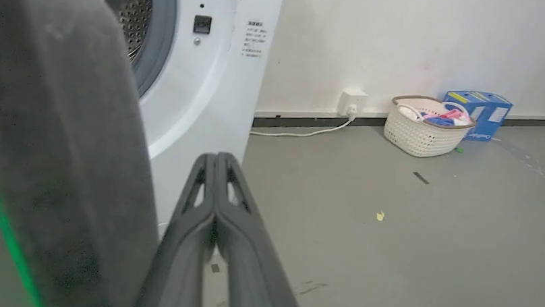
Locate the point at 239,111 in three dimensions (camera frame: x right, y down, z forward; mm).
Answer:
(-51, -60, 480)

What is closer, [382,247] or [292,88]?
[382,247]

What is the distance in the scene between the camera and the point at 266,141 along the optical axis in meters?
1.154

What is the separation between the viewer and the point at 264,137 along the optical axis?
3.828ft

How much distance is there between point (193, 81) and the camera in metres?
0.441

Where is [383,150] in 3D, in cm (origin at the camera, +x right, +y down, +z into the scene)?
(40.5, -1.2, 129.9)

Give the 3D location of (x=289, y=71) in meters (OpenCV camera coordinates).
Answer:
(0.053, -0.277, 1.126)

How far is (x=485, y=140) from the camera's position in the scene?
5.111 feet

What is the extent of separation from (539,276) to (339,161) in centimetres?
58.5

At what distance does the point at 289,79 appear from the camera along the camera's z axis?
3.752 feet

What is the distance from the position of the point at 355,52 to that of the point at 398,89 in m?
0.284

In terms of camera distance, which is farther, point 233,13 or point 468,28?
point 468,28

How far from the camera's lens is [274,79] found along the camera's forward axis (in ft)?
3.668

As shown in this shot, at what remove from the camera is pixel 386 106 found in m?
1.407

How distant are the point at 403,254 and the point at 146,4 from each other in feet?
2.645

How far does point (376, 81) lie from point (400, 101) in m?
0.131

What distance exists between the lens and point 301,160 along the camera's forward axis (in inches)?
43.54

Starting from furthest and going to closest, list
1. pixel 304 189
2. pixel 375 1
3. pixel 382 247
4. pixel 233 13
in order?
1. pixel 375 1
2. pixel 304 189
3. pixel 382 247
4. pixel 233 13

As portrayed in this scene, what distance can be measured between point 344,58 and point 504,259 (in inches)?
29.40

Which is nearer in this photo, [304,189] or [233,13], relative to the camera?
[233,13]

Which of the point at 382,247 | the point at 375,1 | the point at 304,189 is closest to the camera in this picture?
the point at 382,247

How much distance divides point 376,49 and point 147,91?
3.286 feet

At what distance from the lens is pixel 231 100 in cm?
46.3
